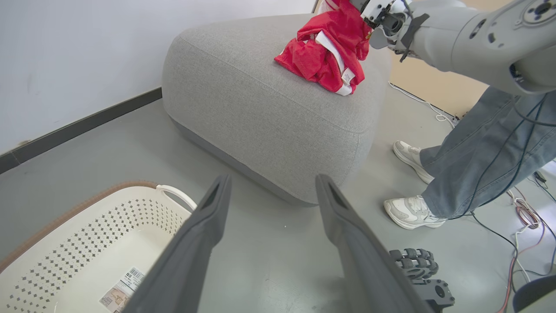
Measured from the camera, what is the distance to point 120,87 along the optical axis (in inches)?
25.56

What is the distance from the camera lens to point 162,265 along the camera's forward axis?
0.196 ft

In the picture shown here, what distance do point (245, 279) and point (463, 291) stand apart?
710 millimetres

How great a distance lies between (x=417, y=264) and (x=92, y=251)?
0.66 m

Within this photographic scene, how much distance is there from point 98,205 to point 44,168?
31.8 cm

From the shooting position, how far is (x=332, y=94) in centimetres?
45.4

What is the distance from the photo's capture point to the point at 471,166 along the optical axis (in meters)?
0.63

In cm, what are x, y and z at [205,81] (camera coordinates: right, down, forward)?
(-16.7, -16.6, 49.2)

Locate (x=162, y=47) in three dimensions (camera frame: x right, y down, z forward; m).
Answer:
(-0.385, -0.352, 0.701)

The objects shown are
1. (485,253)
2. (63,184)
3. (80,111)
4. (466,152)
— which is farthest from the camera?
(485,253)

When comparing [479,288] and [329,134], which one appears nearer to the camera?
[329,134]

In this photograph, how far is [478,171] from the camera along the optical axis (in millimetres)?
623

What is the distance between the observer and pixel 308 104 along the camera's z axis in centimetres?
43.6

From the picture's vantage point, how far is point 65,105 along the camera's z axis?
0.53 m

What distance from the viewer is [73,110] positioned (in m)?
0.56

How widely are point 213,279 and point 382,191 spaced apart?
69.5 centimetres

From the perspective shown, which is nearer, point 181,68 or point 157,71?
point 181,68

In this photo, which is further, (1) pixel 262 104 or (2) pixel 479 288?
(2) pixel 479 288

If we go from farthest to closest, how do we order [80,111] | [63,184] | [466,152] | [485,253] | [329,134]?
1. [485,253]
2. [466,152]
3. [80,111]
4. [63,184]
5. [329,134]

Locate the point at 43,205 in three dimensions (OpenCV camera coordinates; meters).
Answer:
(-0.535, 0.122, 0.459)

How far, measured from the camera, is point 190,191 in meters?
0.59

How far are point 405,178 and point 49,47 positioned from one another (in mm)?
1261

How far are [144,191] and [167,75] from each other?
12.13 inches
